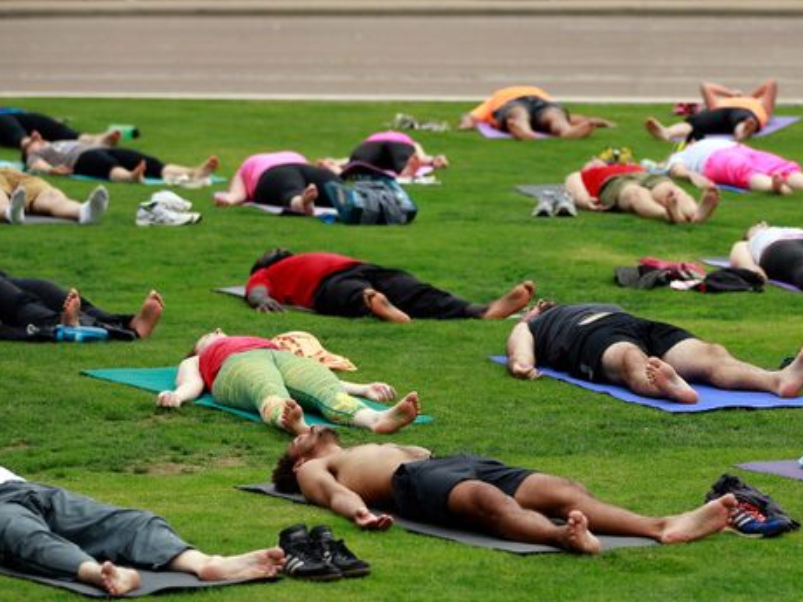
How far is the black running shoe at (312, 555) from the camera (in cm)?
922.7
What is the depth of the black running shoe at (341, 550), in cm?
925.8
